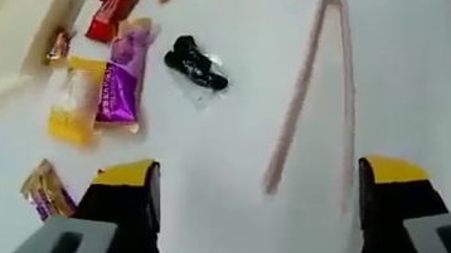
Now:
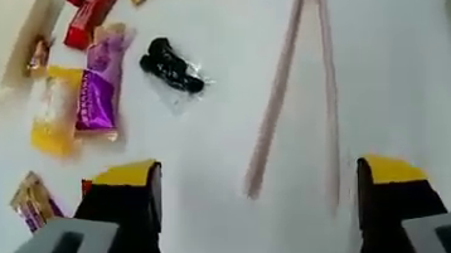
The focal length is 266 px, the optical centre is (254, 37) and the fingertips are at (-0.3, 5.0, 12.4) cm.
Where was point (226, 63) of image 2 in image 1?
[249, 64]
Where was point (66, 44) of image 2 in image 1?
[88, 37]
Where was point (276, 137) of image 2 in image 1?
[295, 137]
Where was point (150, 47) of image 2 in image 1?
[175, 44]
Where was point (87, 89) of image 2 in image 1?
[110, 82]
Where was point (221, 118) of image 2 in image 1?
[241, 117]
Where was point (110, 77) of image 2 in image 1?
[134, 70]
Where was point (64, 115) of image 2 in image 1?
[85, 105]
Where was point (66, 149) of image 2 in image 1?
[85, 138]
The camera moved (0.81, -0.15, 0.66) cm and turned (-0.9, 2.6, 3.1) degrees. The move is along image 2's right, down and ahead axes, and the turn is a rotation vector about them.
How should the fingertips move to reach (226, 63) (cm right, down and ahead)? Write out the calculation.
Same point in image 1: (249, 64)
Lens distortion: too large to triangulate
Depth by eye ≈ 17.3 cm
Right of the camera = (x - centre x) * depth / focal length = (226 - 254) * 17.3 / 266 = -1.8 cm
Down from the camera = (y - centre y) * depth / focal length = (63 - 37) * 17.3 / 266 = 1.7 cm
Offset = (right, down, depth) - fingertips = (-1.8, 1.7, 17.3) - (-0.3, 5.0, 12.4) = (-1.5, -3.3, 4.9) cm
Is that point where the fingertips would close? no
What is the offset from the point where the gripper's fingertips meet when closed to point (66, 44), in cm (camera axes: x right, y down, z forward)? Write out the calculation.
Same point in image 1: (88, 37)
Lens distortion: too large to triangulate
Depth by eye ≈ 19.1 cm
Right of the camera ≈ -16.5 cm
Down from the camera ≈ 0.6 cm
Offset = (right, down, depth) - fingertips = (-16.5, 0.6, 19.1) - (-0.3, 5.0, 12.4) = (-16.2, -4.4, 6.7) cm
Is that point where the fingertips would close? no
